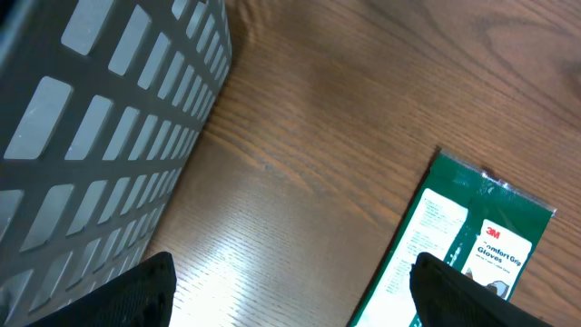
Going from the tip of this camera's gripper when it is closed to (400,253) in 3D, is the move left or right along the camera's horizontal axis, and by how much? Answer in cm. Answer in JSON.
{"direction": "right", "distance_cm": 11.5}

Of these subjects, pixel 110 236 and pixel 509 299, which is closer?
pixel 110 236

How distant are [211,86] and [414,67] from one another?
223 millimetres

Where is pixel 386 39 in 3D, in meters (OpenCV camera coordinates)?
(0.104, -0.139, 0.329)

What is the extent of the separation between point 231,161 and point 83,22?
0.24 meters

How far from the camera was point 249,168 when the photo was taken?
0.32m

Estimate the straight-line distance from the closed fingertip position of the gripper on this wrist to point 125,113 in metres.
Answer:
0.10

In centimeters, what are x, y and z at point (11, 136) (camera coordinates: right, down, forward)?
(-7.8, -0.7, 8.0)

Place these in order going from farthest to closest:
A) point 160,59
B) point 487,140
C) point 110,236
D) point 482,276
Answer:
1. point 487,140
2. point 482,276
3. point 110,236
4. point 160,59

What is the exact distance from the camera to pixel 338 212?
12.76 inches

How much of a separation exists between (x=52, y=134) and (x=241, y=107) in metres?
0.24

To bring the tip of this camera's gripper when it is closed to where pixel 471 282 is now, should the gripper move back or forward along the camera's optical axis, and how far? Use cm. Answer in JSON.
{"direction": "back", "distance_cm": 2.4}

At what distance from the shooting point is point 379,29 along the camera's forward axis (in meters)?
0.33

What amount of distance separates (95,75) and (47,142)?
27 mm

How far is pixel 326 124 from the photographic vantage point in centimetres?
32.6

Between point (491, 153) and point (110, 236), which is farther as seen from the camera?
point (491, 153)

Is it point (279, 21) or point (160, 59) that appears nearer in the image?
point (160, 59)

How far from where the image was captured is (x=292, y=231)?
323mm

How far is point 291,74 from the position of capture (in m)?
0.33

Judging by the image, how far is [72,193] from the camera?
0.387 feet

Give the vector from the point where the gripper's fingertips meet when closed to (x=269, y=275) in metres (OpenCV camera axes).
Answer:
(-0.026, 0.089, 0.226)

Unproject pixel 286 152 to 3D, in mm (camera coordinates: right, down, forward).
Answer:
(-8, -13, 324)

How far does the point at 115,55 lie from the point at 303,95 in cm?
23.4

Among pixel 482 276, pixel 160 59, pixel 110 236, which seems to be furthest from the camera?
pixel 482 276

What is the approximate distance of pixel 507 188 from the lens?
0.32 m

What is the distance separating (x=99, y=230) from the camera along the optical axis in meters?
0.16

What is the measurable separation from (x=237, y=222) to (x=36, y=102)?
253 millimetres
